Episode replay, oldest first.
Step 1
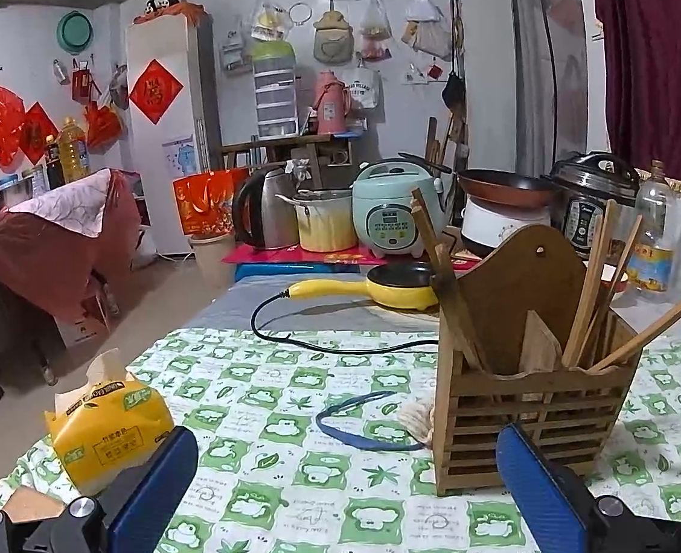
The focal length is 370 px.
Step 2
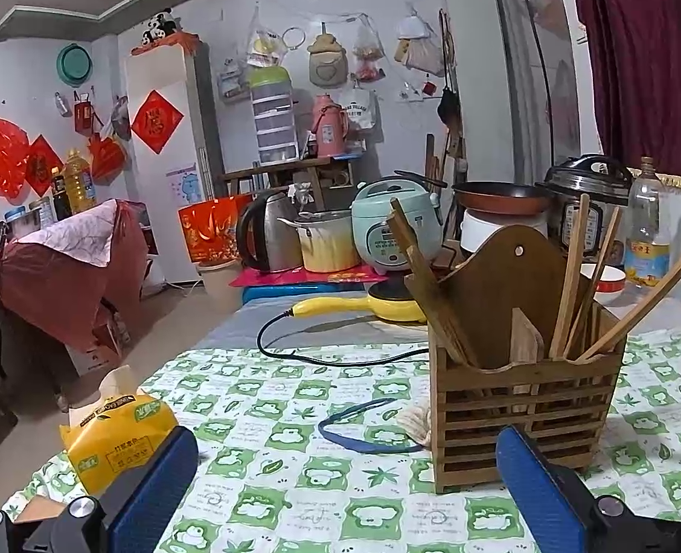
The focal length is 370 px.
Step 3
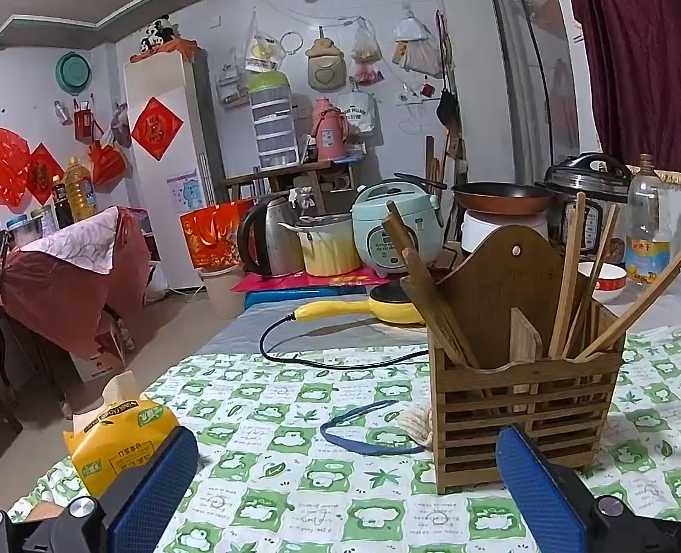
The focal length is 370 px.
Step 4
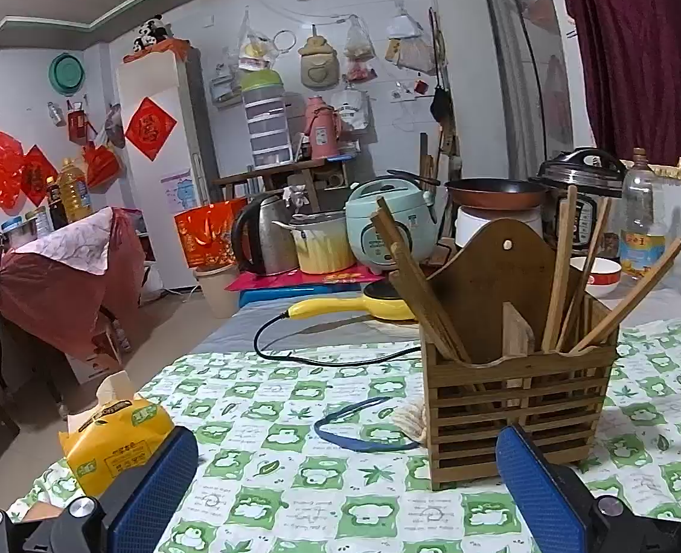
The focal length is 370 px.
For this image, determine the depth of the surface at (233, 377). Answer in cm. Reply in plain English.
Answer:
49.7 centimeters or so.
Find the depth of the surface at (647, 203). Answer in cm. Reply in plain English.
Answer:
It's 57.9 centimeters away.
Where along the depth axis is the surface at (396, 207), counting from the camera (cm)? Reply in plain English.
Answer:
Somewhere near 82.4 centimeters.
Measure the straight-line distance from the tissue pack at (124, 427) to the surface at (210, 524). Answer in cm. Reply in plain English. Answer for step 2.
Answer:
About 11.8 centimeters apart.
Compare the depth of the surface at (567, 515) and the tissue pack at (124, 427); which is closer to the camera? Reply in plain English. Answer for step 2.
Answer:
The surface at (567, 515) is nearer the lens.
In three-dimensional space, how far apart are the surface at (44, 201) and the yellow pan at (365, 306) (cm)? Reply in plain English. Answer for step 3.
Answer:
It's about 248.5 centimeters.
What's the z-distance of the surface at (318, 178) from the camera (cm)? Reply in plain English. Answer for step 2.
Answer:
Maybe 197.9 centimeters.
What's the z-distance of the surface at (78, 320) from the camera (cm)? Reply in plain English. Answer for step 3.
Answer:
About 131.2 centimeters from the camera.
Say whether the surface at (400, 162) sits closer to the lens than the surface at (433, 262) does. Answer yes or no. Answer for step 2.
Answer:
No
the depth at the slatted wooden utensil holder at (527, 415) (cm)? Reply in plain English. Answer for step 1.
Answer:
Depth: 22.0 centimeters.
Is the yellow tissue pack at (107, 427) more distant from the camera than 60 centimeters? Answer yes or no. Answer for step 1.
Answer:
No
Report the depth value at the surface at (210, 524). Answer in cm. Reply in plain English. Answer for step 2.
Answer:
Approximately 23.6 centimeters.
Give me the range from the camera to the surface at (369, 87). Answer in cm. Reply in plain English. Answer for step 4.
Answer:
Close to 216.6 centimeters.
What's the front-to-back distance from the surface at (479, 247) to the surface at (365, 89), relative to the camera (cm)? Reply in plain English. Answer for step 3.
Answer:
By about 191.7 centimeters.
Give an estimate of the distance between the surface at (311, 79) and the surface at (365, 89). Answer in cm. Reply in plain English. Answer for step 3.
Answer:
~35.3 centimeters
